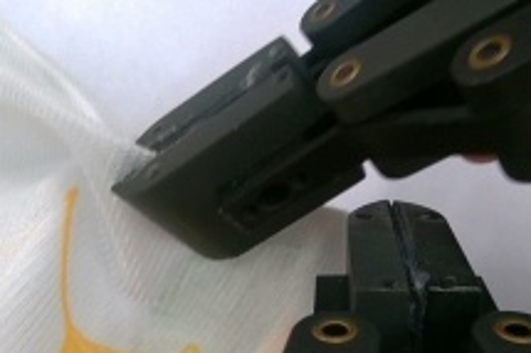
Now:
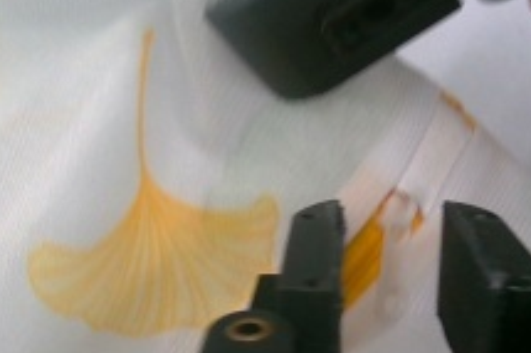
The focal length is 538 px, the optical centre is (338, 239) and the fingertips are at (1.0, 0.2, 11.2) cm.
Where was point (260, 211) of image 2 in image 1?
out of view
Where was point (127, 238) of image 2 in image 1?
out of view
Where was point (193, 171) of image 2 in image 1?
[119, 319]
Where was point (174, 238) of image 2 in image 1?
out of view
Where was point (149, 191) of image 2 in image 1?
[75, 340]
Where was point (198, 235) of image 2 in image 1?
out of view
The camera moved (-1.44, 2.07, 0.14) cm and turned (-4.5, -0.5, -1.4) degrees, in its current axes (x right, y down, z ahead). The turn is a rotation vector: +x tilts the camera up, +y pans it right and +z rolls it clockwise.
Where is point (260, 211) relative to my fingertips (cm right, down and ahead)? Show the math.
In image 1: out of view, so can't triangulate
Estimated depth ≈ 13.7 cm
Right of the camera = (x − centre x) × depth ÷ focal length = (260 − 338) × 13.7 ÷ 538 = -2.0 cm
Down from the camera = (y − centre y) × depth ÷ focal length = (211 − 239) × 13.7 ÷ 538 = -0.7 cm
Offset = (right, down, depth) − fingertips = (-2.0, -0.7, 13.7) − (1.0, 0.2, 11.2) = (-3.0, -0.9, 2.5) cm
Between the fingers? no
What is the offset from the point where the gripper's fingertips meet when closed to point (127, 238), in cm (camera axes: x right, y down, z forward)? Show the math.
In image 1: out of view, so can't triangulate
Estimated depth ≈ 12.9 cm
Right of the camera = (x − centre x) × depth ÷ focal length = (127 − 338) × 12.9 ÷ 538 = -5.1 cm
Down from the camera = (y − centre y) × depth ÷ focal length = (238 − 239) × 12.9 ÷ 538 = 0.0 cm
Offset = (right, down, depth) − fingertips = (-5.1, 0.0, 12.9) − (1.0, 0.2, 11.2) = (-6.1, -0.2, 1.7) cm
Between the fingers? no
